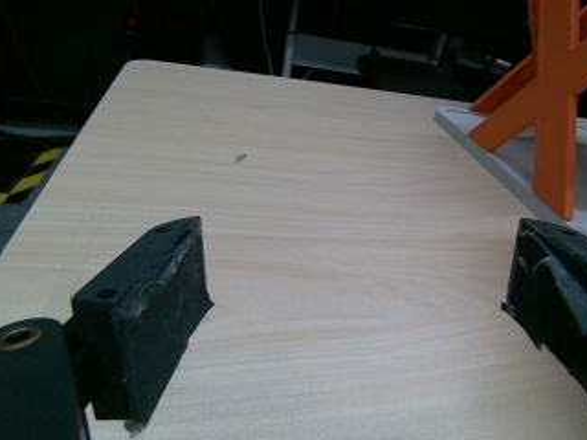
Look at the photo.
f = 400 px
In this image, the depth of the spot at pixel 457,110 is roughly 0.46 m.
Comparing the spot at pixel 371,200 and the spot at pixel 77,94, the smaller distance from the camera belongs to the spot at pixel 371,200.
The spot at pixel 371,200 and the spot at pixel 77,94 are 1.44 m apart.
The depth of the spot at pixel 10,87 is 1.37 m.
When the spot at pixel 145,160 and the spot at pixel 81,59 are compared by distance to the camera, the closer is the spot at pixel 145,160.
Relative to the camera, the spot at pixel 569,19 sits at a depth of 0.27 m.
